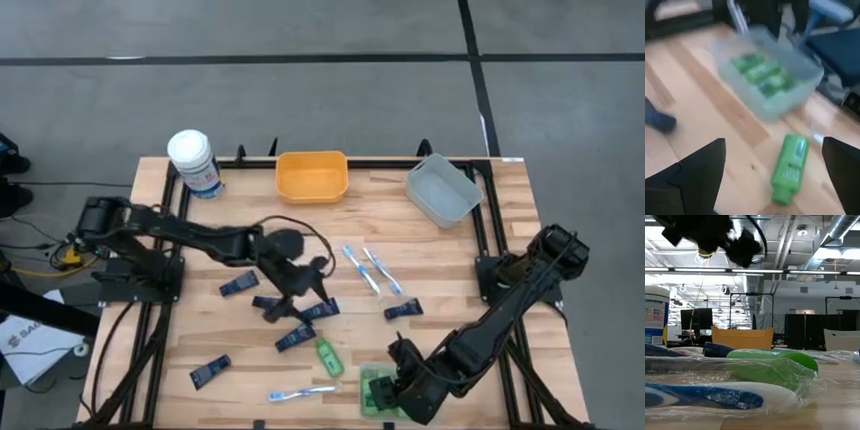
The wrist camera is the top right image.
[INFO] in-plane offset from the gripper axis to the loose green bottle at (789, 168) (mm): right by 29 and down by 102
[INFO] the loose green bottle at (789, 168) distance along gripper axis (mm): 113
